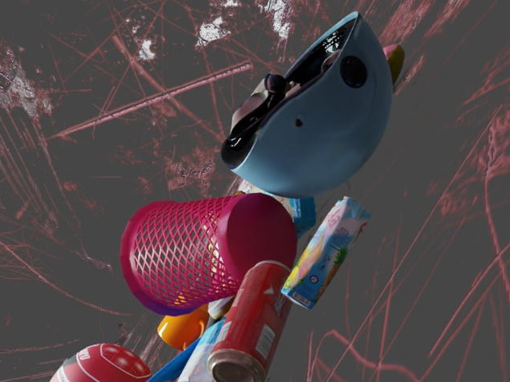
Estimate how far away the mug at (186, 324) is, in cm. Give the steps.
Endpoints: (157, 334), (209, 318)
Real size ≈ 10.4 cm
Size in the image = √((209 − 157)² + (334 − 318)²) = 54 px
Focal length ≈ 730 px
Depth = focal length × real size / size in the image = 730 × 10.4 / 54 = 140.6 cm
